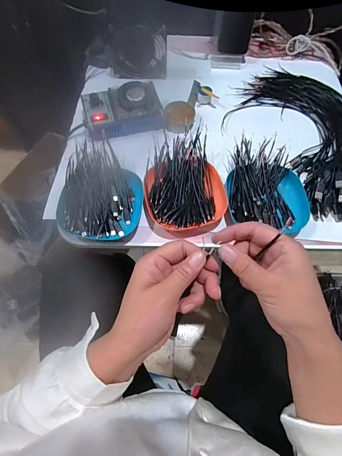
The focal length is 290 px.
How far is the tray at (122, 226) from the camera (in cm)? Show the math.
Endpoints: (56, 208), (142, 208)
Actual size ≈ 15.0 cm
Apparent size = 142 − 56 = 86 px
Distance = focal length × actual size / apparent size = 290 × 15.0 / 86 = 50.6 cm
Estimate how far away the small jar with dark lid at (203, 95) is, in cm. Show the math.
Endpoints: (204, 86), (204, 105)
Actual size ≈ 4.2 cm
Apparent size = 105 − 86 = 19 px
Distance = focal length × actual size / apparent size = 290 × 4.2 / 19 = 64.1 cm
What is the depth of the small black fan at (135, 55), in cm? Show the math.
Endpoints: (111, 51), (166, 51)
Actual size ≈ 12.3 cm
Apparent size = 166 − 111 = 55 px
Distance = focal length × actual size / apparent size = 290 × 12.3 / 55 = 64.9 cm
